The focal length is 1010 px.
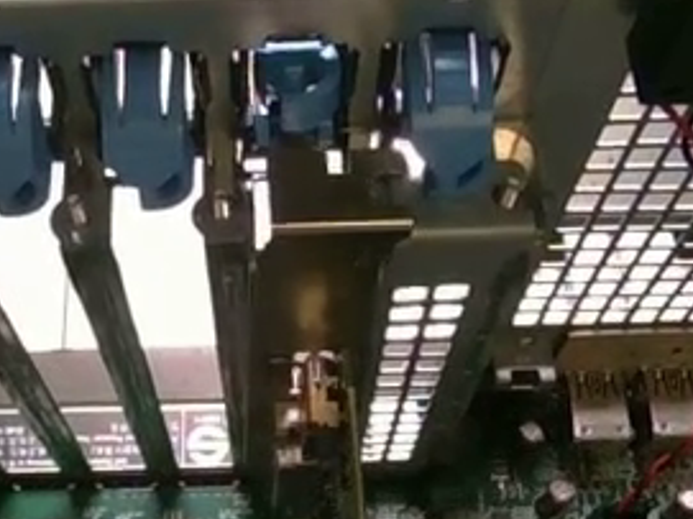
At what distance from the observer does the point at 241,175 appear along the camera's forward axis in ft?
0.469

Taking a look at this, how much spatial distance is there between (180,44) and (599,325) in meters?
0.123

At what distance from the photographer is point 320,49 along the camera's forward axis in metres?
0.138

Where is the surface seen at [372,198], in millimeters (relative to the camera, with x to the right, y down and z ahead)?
(3, -8, 143)

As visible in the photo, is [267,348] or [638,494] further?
[638,494]

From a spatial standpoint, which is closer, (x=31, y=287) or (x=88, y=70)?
(x=88, y=70)

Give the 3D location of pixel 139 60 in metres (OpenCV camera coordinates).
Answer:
(-0.027, -0.026, 0.133)

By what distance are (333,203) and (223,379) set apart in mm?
54

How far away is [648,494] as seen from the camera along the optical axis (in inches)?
9.27

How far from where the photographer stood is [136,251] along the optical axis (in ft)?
0.878

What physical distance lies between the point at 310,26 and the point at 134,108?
25mm

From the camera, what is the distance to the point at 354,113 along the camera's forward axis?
0.484ft

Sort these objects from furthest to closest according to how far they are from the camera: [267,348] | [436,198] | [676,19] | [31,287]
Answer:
[31,287] > [267,348] > [436,198] > [676,19]

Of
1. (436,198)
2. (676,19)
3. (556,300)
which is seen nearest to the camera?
(676,19)

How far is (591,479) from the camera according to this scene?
0.781ft

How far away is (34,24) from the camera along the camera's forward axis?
0.412 ft

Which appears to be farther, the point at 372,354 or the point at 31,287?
the point at 31,287

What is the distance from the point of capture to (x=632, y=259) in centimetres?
19.7

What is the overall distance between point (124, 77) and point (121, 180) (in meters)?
0.014

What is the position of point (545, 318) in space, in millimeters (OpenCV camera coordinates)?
(41, 13, 215)

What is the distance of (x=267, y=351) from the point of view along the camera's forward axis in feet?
0.563

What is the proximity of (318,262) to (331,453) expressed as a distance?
0.062m

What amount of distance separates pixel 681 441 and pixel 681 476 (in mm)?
13
